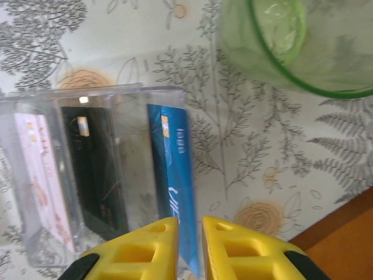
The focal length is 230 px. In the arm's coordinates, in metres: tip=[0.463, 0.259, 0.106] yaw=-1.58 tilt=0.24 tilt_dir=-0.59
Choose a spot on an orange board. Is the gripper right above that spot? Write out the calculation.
Orange board: pixel (343, 239)
Going straight down, the gripper lands at: (185, 202)
Error right in the image ≈ 0.142 m
Error up in the image ≈ -0.075 m
Image right, in the arm's axes = (cos(yaw), sin(yaw)) = (cos(-1.58), sin(-1.58)) = (-0.009, -1.000)
Image up, in the arm's axes = (-sin(yaw), cos(yaw)) = (1.000, -0.009)
Move = error right · image right + error up · image up = 0.142 · (-0.009, -1.000) + (-0.075) · (1.000, -0.009) = (-0.076, -0.141) m
Target = tip + move = (0.463, 0.259) + (-0.076, -0.141) = (0.387, 0.118) m
Distance to move = √((-0.076)² + (-0.141)²) = 0.160 m
Lined up (within 0.02 m)? 0.160 ≥ 0.02, so no
